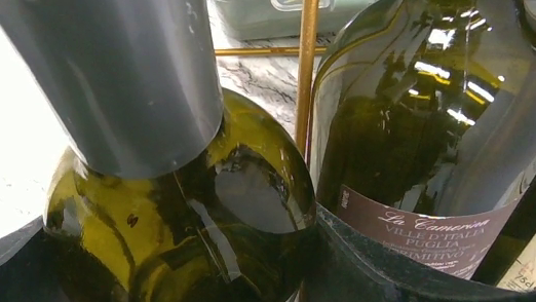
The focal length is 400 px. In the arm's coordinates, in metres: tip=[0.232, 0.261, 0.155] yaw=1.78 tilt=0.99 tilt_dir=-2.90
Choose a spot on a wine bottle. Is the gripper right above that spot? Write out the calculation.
Wine bottle: pixel (423, 146)
Spot straight below the gripper: (194, 209)
Error right in the image ≈ 0.068 m
Error up in the image ≈ 0.016 m
Image right, in the arm's axes = (cos(yaw), sin(yaw)) = (cos(1.78), sin(1.78)) = (-0.208, 0.978)
Image up, in the arm's axes = (-sin(yaw), cos(yaw)) = (-0.978, -0.208)
Move = error right × image right + error up × image up = 0.068 × (-0.208, 0.978) + 0.016 × (-0.978, -0.208) = (-0.030, 0.063) m
Goal = tip + move = (0.232, 0.261) + (-0.030, 0.063) = (0.202, 0.324) m
Distance to move = √((-0.030)² + 0.063²) = 0.070 m
Lined up (within 0.02 m)? 0.070 ≥ 0.02, so no
